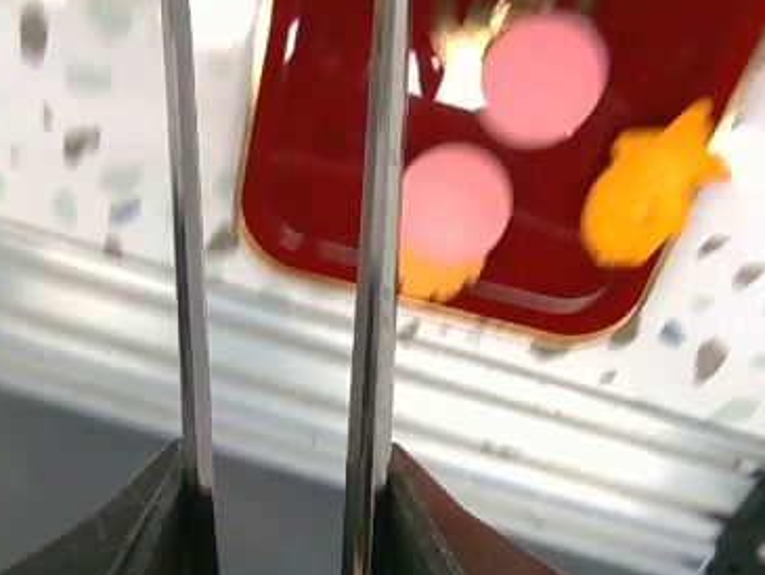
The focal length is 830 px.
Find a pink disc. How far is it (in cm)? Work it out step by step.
Location: (545, 68)
Opposite edges: (542, 146), (548, 14)
Span in pixels = sqrt((548 - 542)^2 + (146 - 14)^2) = 132 px
Physical span: about 4.6 cm
Depth = focal length * physical span / span in pixels = 830 * 4.6 / 132 = 28.9 cm
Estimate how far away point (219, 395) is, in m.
0.408
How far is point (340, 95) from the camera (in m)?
0.319
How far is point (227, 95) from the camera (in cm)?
33.0
